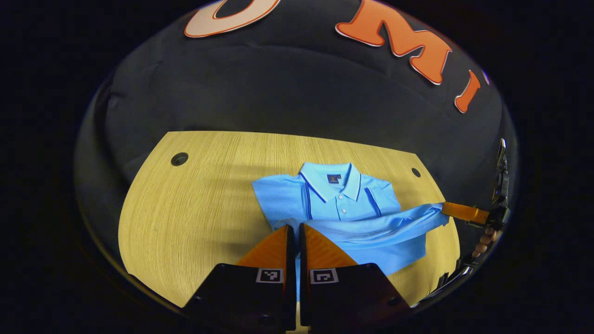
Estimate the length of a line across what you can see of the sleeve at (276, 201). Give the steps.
Actual span: about 9.9 cm
Opposite edges: (260, 207), (302, 193)
Span in pixels = sqrt((302 - 260)^2 + (207 - 193)^2) = 44 px
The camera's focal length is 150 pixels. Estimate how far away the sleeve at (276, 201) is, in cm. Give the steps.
Distance from the camera = focal length * actual span / span in pixels = 150 * 9.9 / 44 = 33.8 cm
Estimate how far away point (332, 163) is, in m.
0.43
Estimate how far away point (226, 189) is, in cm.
30.8
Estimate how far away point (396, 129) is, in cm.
44.3
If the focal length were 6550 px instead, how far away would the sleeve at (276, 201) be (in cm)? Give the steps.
Distance from the camera = focal length * actual span / span in pixels = 6550 * 9.9 / 44 = 1473.8 cm
